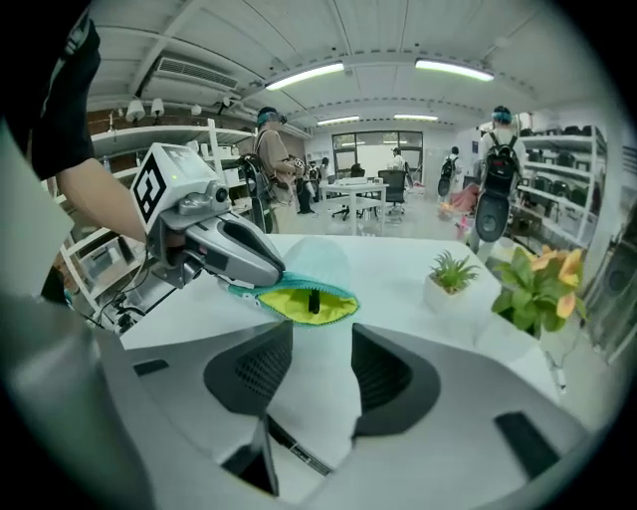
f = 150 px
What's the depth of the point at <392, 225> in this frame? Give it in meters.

2.559 meters

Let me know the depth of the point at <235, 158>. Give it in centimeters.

194.0 centimeters

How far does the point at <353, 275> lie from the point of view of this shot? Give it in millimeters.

296 millimeters

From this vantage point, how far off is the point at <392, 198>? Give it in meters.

2.486 meters

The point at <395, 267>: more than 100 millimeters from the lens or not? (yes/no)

yes

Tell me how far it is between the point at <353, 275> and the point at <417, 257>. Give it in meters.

0.169 meters

